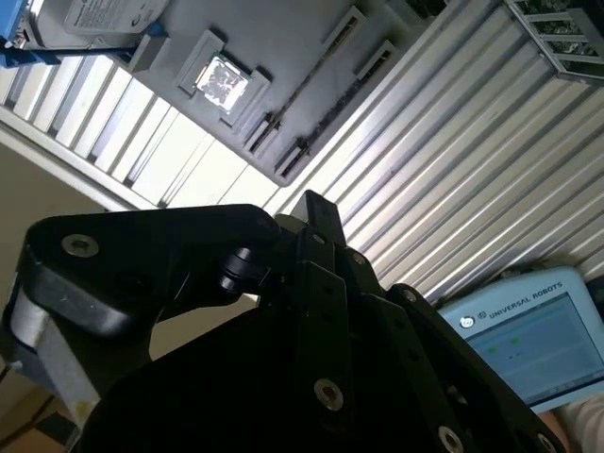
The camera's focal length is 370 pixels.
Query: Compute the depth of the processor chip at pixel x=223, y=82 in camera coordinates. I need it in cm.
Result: 31.0 cm
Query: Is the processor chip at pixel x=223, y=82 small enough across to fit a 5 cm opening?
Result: yep
